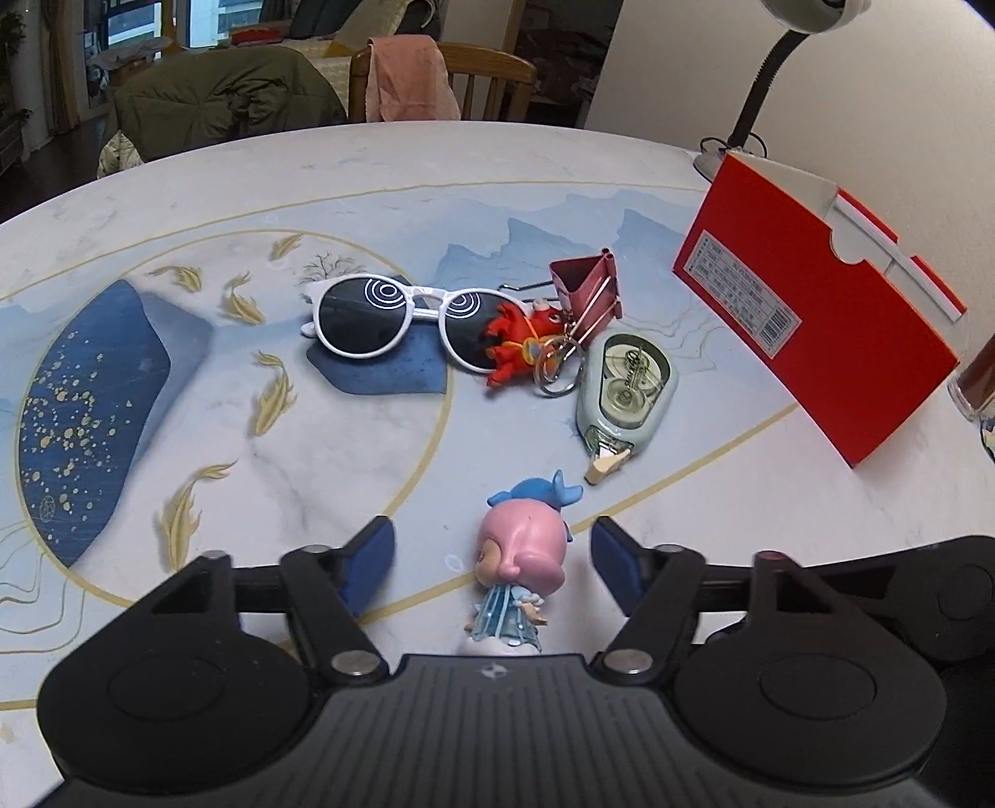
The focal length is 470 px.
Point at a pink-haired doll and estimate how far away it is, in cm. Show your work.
Position in the image: (523, 534)
Edge pixels: (475, 573), (561, 585)
Size in the image = √((561 - 475)² + (585 - 573)²) = 87 px
Real size ≈ 2.8 cm
Depth = focal length × real size / size in the image = 470 × 2.8 / 87 = 15.1 cm
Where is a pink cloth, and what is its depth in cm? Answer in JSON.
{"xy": [409, 79], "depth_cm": 82.5}
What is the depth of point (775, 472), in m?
0.229
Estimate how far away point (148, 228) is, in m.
0.262
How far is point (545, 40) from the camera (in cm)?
298.4
